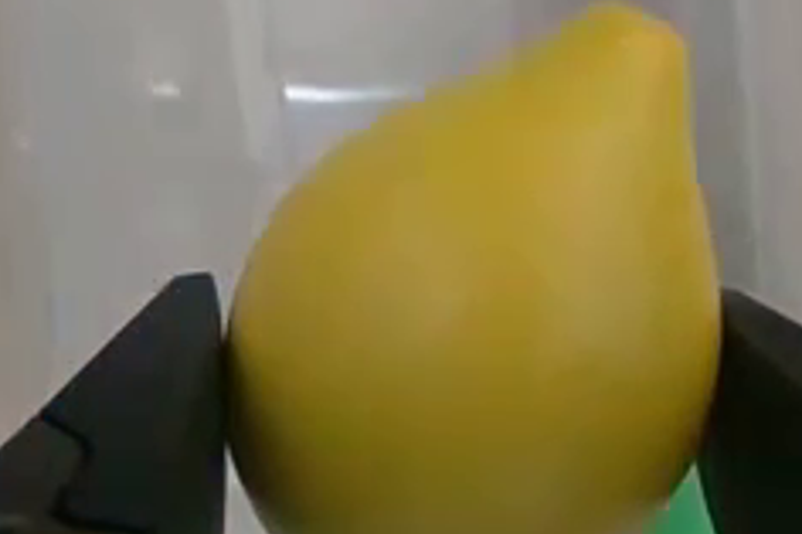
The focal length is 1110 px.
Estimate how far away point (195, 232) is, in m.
0.194
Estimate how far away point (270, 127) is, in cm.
19.2
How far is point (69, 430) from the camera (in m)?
0.075
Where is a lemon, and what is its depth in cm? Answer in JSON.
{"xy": [470, 365], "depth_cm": 8.6}
